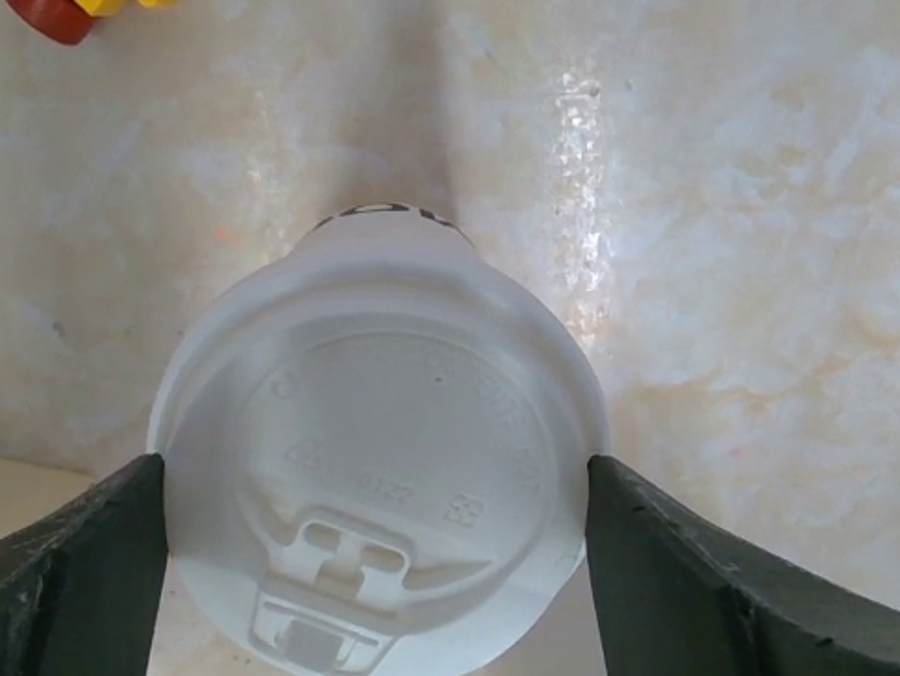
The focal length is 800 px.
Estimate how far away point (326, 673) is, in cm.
14.5
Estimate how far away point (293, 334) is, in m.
0.140
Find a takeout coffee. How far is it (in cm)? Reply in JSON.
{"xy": [376, 465], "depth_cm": 14.2}
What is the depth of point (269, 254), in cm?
28.1
